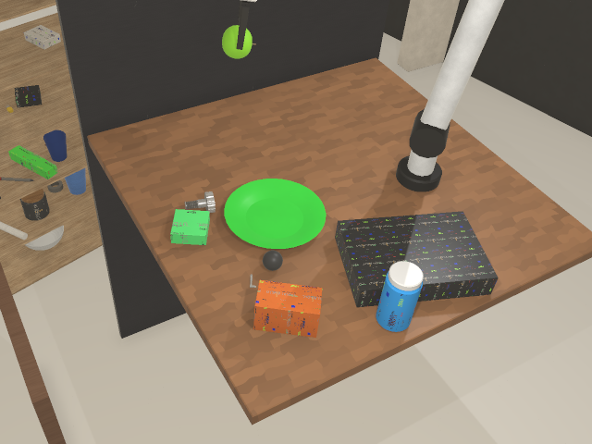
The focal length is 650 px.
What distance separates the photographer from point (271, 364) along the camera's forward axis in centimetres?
119.9

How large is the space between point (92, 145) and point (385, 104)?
806mm

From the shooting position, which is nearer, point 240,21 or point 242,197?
point 240,21

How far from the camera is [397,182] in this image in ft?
5.24

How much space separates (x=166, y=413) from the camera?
81.09 inches

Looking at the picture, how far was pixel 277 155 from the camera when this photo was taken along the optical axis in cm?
163.9

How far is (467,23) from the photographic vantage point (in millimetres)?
1297

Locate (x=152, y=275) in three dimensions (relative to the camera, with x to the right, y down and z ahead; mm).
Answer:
(-472, 175, 2117)

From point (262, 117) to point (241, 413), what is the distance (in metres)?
0.96

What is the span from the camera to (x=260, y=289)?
123.0 cm

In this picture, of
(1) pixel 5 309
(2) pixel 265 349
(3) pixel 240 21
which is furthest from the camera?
(3) pixel 240 21

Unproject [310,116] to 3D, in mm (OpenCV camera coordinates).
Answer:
(39, -289, 1772)

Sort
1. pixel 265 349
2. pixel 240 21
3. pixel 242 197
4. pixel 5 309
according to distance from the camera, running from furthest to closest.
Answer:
pixel 242 197 → pixel 240 21 → pixel 265 349 → pixel 5 309

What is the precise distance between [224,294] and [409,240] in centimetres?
40.5

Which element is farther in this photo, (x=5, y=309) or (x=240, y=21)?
(x=240, y=21)

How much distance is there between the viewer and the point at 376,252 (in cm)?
135.0

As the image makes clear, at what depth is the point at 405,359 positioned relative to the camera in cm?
228.3

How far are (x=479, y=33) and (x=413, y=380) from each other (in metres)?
1.30

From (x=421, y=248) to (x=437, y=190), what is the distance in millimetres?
271

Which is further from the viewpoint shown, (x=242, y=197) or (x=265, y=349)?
(x=242, y=197)

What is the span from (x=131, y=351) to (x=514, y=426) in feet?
4.24

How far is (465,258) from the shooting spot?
4.449ft

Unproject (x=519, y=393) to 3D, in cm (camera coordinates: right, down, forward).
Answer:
(75.3, 57.9, 222.2)
